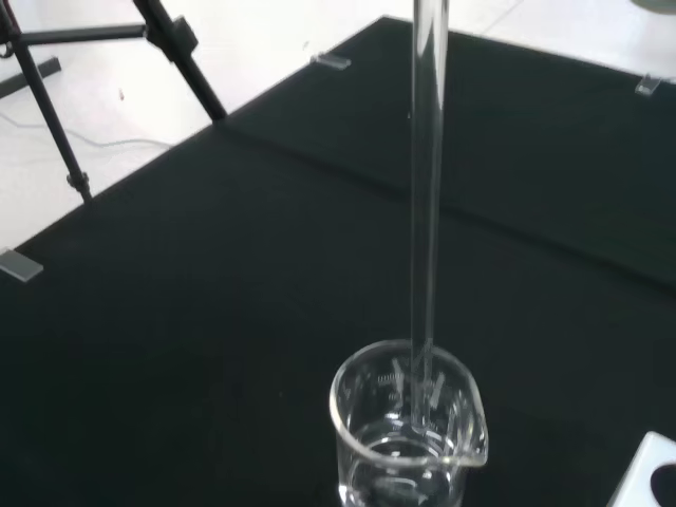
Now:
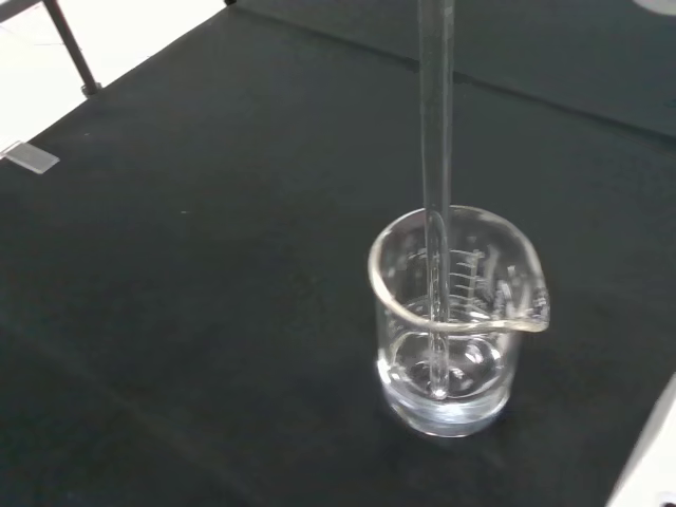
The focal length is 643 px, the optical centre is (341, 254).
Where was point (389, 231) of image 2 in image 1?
[347, 362]
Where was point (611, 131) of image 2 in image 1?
[561, 257]
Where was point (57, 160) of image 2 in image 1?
[41, 268]
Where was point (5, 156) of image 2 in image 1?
out of view
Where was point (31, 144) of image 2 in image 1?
[17, 251]
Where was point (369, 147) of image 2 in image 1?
[338, 264]
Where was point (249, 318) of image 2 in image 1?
[216, 433]
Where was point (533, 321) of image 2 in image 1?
[476, 456]
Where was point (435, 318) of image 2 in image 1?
[392, 440]
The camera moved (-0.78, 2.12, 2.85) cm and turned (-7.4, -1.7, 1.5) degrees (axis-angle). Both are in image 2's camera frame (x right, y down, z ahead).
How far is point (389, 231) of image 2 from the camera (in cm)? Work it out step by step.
Same point in image 1: (347, 362)
Lens distortion: small
Corrected for the turn = (347, 362) rotated by (7.4, 1.7, -1.5) degrees = (368, 278)
Disparity in y = 278 − 231 = 47 px
Pixels from centre = 278 − 254 = 24 px
Depth = (focal length × move down − pixels from centre × move ahead) / disparity = (643 × 2.12 − 24 × 2.85) / 47 = (1363.16 − 68.4) / 47 = 1294.76 / 47 = 27.5 cm
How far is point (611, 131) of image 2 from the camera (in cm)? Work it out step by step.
Same point in image 1: (561, 257)
Lens distortion: small
Corrected for the turn = (561, 257) rotated by (7.4, 1.7, -1.5) degrees = (583, 167)
Disparity in y = 167 − 131 = 36 px
Pixels from centre = 167 − 254 = -87 px
Depth = (focal length × move down − pixels from centre × move ahead) / disparity = (643 × 2.12 − (-87) × 2.85) / 36 = (1363.16 − (-247.95)) / 36 = 1611.11 / 36 = 44.8 cm
